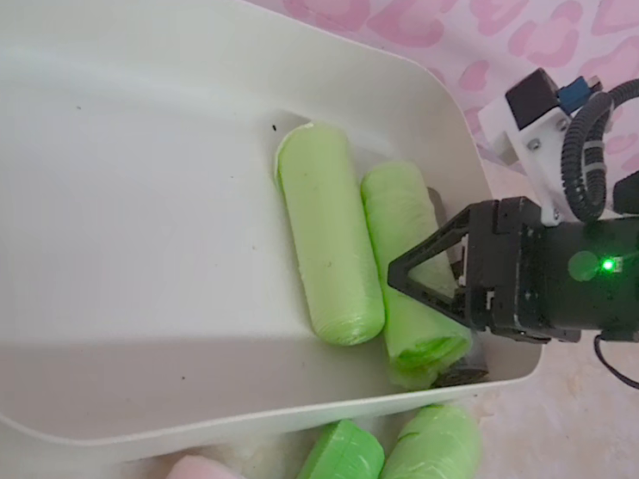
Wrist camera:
Can you tell me if the pale green roll at x=313, y=160 is narrow enough for a gripper that opens to 0.03 m? True or false?
False
Which way, left or right, should the pale green roll at x=313, y=160 be dragged across the image to reach the light green roll at x=433, y=461?
Right
Determine whether the pale green roll at x=313, y=160 is down or up from the light green roll at x=433, y=461 in the image.
Up
